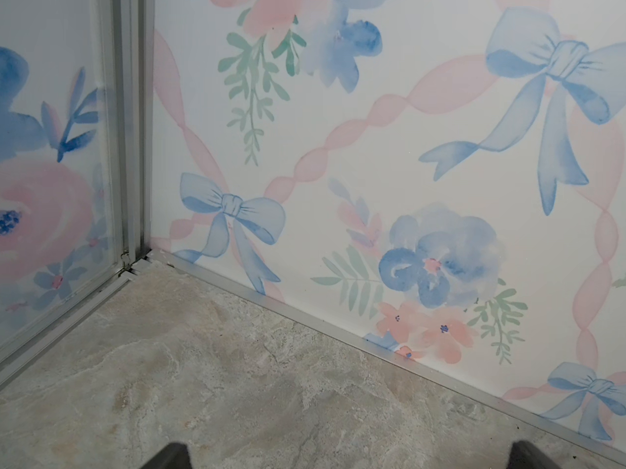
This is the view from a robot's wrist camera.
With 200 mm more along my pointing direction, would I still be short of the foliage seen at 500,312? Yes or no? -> Yes
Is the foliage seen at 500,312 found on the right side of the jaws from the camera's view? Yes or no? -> Yes
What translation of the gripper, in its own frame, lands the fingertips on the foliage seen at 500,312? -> 200 mm to the right, 161 mm down and 304 mm forward
